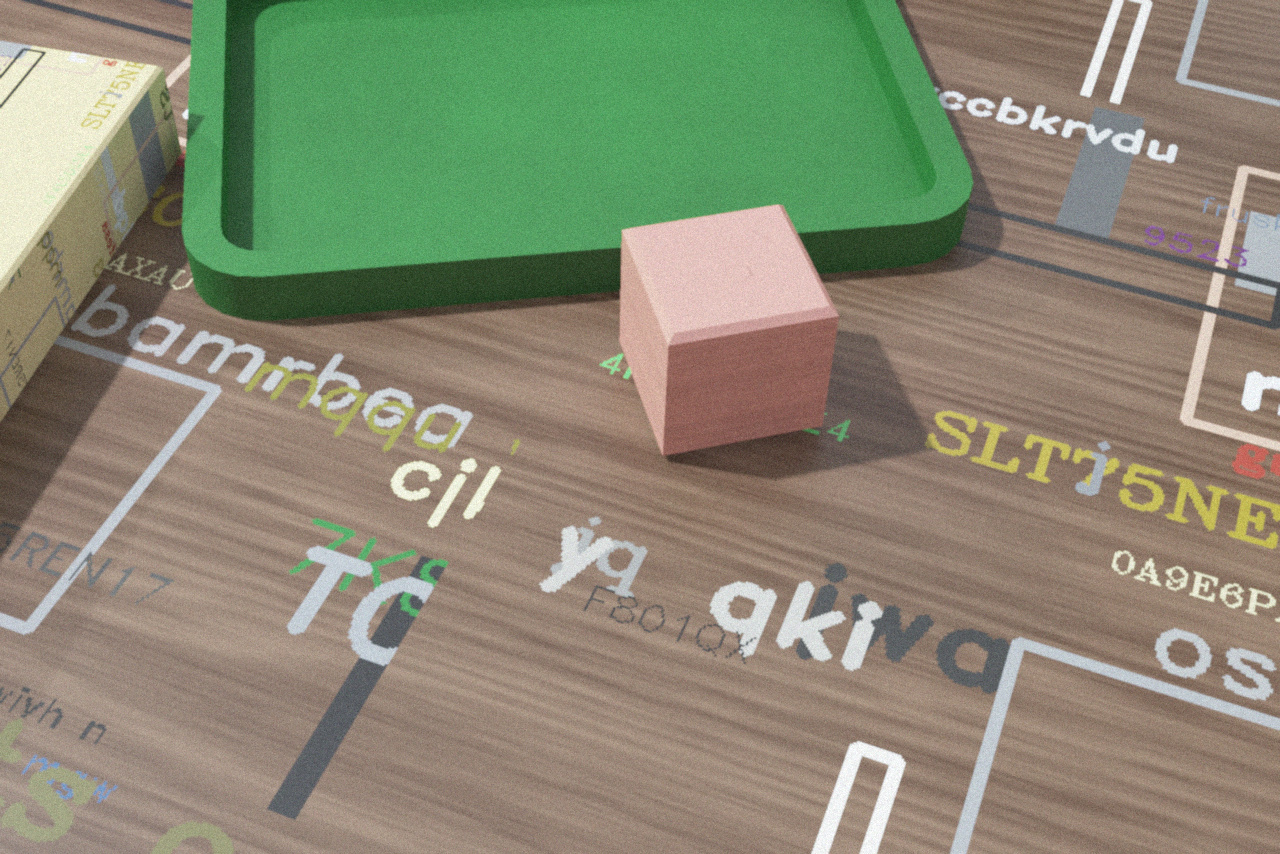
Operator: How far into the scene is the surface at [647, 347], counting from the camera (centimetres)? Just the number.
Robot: 29.0
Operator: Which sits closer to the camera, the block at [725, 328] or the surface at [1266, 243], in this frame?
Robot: block at [725, 328]
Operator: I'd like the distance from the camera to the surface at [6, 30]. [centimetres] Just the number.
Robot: 37.8
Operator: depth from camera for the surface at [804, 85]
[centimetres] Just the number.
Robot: 36.6
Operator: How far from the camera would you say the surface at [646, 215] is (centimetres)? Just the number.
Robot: 33.5
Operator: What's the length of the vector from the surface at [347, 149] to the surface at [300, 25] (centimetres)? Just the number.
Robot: 4.7
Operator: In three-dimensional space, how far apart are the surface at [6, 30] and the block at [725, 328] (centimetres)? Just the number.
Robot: 19.9
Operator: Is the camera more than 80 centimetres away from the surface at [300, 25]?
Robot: no
